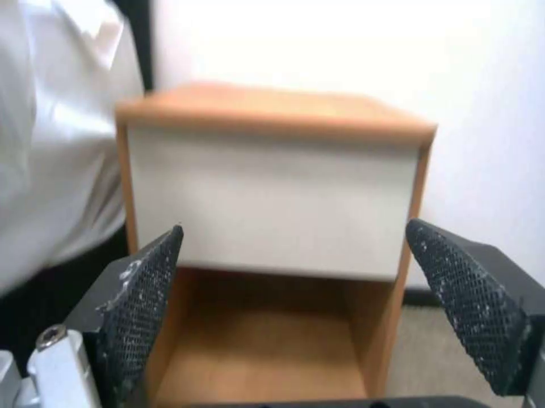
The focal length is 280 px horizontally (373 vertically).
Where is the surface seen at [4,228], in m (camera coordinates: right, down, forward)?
(-0.252, 0.015, 0.255)

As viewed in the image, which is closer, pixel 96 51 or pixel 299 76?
pixel 96 51

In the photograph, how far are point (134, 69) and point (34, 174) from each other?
0.932ft

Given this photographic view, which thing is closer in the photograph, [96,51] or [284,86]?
[96,51]

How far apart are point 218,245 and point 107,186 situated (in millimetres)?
191

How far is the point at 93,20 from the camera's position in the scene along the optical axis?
1.245 ft

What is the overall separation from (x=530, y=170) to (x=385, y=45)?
0.45 m

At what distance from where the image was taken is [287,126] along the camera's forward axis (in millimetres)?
331

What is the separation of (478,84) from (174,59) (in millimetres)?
702

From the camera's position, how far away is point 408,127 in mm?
330

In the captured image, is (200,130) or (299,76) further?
(299,76)

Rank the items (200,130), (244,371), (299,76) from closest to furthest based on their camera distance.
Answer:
(200,130)
(244,371)
(299,76)

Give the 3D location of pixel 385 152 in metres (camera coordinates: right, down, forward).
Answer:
(0.142, -0.052, 0.347)

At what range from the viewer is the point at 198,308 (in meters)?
0.64

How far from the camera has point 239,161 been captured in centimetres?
35.5

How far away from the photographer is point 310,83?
63.3 cm

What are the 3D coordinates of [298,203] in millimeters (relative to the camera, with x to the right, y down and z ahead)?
(34, -3, 371)

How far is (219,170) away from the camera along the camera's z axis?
0.36m

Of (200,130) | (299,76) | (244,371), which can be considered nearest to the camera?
(200,130)

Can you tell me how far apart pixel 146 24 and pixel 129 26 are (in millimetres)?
39

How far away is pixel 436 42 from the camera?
0.60m

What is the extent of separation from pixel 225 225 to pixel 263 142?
0.10 m

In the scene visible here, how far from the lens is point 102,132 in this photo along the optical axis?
39.6 cm
